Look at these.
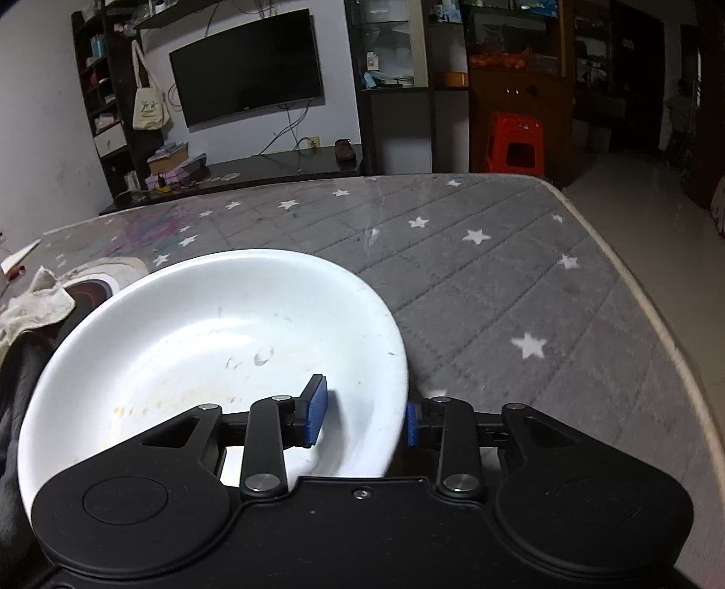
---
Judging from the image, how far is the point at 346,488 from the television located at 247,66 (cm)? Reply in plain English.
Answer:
Best guess: 243.1 cm.
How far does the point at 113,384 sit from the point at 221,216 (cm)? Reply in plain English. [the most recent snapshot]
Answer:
Roughly 29.5 cm.
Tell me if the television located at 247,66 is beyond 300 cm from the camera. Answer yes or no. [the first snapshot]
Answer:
no
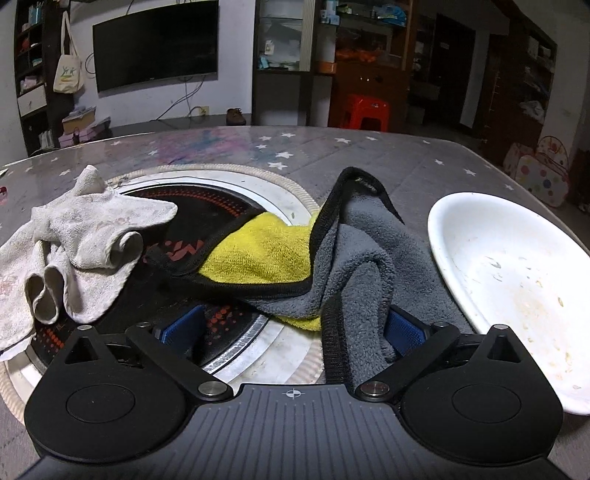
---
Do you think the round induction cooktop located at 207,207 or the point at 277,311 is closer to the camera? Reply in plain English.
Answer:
It's the point at 277,311.
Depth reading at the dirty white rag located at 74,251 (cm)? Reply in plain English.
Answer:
Estimated at 17.2 cm.
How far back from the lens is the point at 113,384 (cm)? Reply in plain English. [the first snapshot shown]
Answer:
The camera is 15.7 cm from the point at 113,384.
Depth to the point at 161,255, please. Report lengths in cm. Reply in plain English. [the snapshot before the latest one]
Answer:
Roughly 34.4 cm.
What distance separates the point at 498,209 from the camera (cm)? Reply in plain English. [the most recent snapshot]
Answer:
About 22.2 cm.
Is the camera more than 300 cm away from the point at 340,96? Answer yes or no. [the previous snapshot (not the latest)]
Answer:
no
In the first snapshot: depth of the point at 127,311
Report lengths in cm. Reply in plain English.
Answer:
Close to 18.1 cm.
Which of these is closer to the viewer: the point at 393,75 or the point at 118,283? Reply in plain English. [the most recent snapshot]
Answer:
The point at 118,283 is the nearer one.
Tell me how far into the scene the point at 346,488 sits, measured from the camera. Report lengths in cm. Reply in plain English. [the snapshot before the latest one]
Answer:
Approximately 5.6 cm.
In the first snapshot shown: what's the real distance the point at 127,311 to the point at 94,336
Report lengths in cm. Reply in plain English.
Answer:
Estimated: 2.9 cm.
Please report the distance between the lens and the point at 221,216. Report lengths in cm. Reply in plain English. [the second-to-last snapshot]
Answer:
40.4 cm or so.
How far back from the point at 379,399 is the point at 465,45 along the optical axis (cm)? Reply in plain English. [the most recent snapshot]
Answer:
Close to 312.3 cm.
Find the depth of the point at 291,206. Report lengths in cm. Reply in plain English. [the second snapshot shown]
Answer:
Looks like 26.3 cm.
